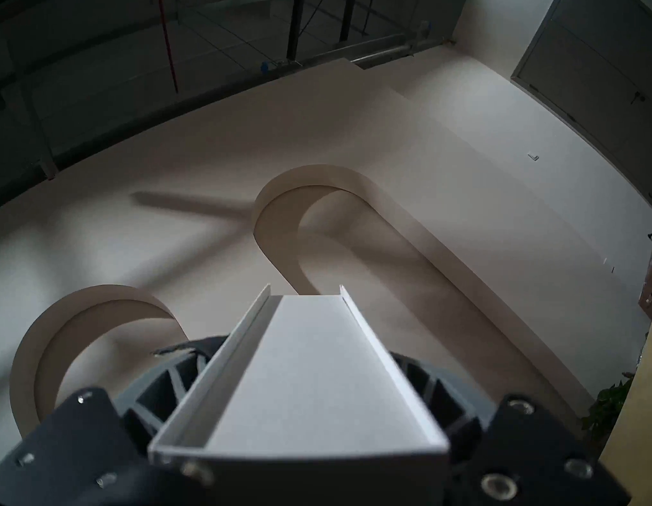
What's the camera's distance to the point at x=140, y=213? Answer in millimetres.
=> Approx. 1485 millimetres
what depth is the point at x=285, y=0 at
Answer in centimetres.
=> Approx. 364.7 centimetres
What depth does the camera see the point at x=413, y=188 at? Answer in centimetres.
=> Approx. 183.3 centimetres
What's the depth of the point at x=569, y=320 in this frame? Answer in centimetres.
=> Approx. 152.9 centimetres
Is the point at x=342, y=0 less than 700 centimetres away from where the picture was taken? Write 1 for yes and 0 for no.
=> 1
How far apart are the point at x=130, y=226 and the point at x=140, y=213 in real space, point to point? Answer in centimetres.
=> Approx. 8.9 centimetres
